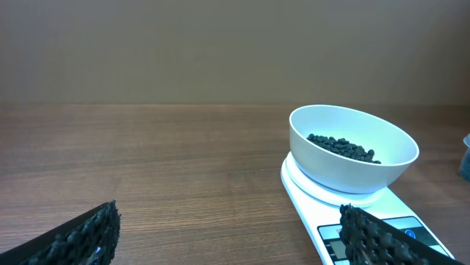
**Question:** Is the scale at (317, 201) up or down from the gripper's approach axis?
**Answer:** Shift down.

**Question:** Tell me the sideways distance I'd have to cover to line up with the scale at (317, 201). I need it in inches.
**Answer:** 4.2 inches to the right, roughly.

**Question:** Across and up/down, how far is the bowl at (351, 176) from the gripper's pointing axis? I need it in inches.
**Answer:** It's 5.2 inches to the right and 3.6 inches down in the gripper's frame.

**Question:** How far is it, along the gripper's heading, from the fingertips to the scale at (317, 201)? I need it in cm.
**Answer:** Approximately 17.0 centimeters.

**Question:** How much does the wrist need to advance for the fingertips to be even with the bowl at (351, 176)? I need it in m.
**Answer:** The bowl at (351, 176): 0.151 meters.

